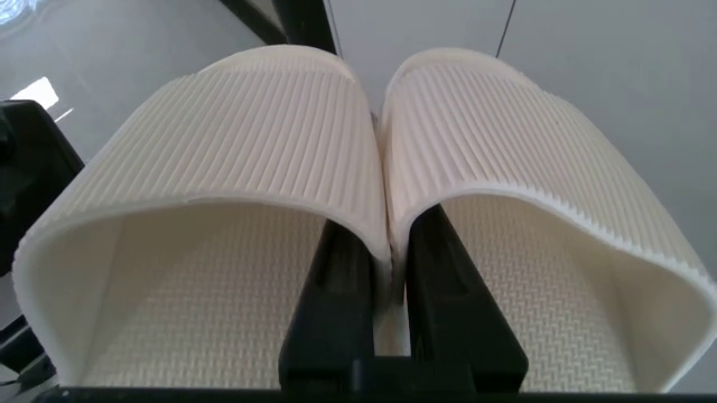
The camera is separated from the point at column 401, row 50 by 669 mm.
